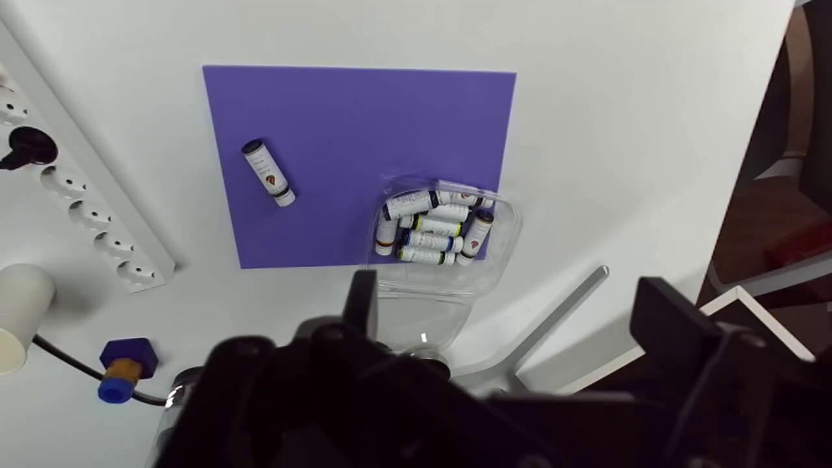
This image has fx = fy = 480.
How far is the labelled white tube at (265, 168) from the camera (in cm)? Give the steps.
Real size: about 8.3 cm
Endpoints: (249, 142), (288, 205)
Apparent size = sqrt((288 - 249)^2 + (205 - 142)^2) = 74 px
Depth = focal length * real size / apparent size = 480 * 8.3 / 74 = 53.8 cm
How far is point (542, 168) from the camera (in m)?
0.60
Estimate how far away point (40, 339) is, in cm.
62.9
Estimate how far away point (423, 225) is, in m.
0.58
